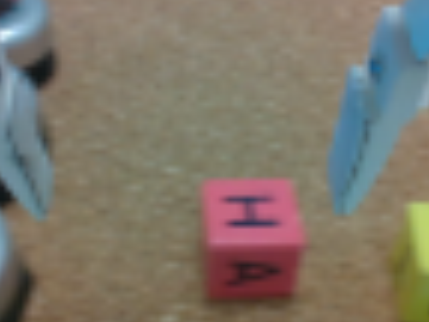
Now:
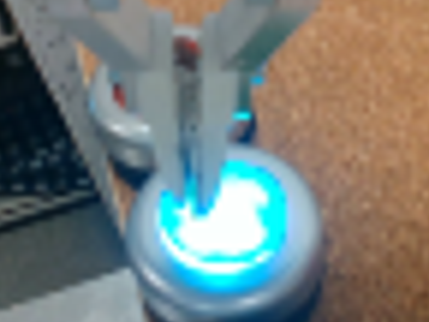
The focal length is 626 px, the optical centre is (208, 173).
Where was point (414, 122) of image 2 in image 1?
[173, 105]
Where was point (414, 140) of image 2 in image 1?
[165, 116]
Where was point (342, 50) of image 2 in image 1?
[154, 48]
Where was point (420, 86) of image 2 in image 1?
[193, 85]
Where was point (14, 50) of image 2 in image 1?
hidden
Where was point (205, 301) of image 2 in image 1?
out of view
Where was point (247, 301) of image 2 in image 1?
out of view
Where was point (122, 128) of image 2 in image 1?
out of view
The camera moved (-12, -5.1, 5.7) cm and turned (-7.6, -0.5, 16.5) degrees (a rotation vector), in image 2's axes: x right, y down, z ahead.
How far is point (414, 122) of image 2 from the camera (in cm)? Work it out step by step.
Match in image 1: (173, 105)
Lens distortion: small
With the camera's turn undone = (173, 105) rotated by (7.6, 0.5, -16.5) degrees = (147, 33)
Shift in x = 147 - 414 = -267 px
Pixels from centre = 147 - 208 = -61 px
Depth = (focal length × move right - pixels from centre × move ahead) / shift = (626 × (-12) - (-61) × 5.7) / (-267) = (-7512 - (-347.7)) / (-267) = -7164.3 / (-267) = 26.8 cm
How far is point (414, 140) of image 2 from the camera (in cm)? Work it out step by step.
Match in image 1: (165, 116)
Lens distortion: small
With the camera's turn undone = (165, 116) rotated by (7.6, 0.5, -16.5) degrees = (143, 46)
Shift in x = 143 - 414 = -271 px
Pixels from centre = 143 - 208 = -65 px
Depth = (focal length × move right - pixels from centre × move ahead) / shift = (626 × (-12) - (-65) × 5.7) / (-271) = (-7512 - (-370.5)) / (-271) = -7141.5 / (-271) = 26.4 cm
